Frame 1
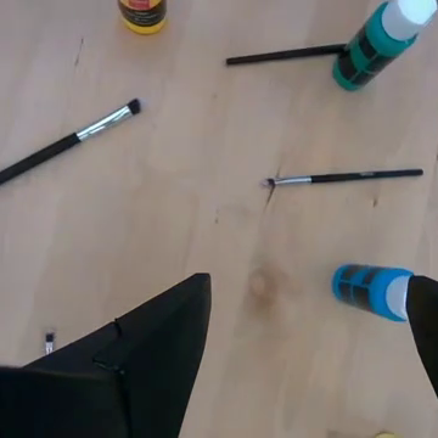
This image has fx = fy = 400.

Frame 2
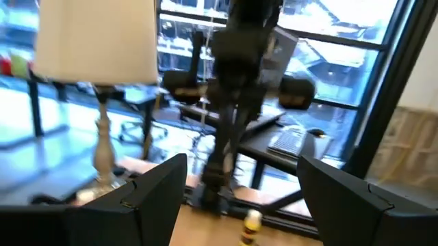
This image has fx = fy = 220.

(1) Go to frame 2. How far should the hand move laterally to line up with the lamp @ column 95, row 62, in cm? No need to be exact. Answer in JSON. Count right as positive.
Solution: {"right_cm": -25}
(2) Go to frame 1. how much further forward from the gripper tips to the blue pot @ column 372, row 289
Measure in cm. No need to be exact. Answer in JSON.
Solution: {"answer_cm": 13}
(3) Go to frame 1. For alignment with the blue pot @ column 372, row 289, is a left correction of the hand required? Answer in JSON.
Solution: {"answer": false}
